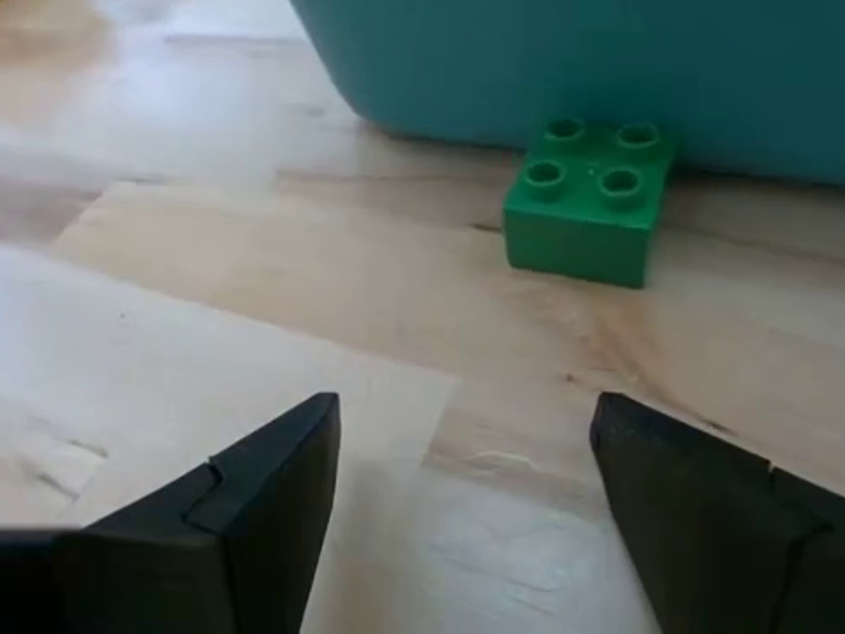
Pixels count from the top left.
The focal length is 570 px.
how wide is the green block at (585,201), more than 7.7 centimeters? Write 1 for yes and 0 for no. 0
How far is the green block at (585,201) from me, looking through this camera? 12.6 centimeters from the camera.
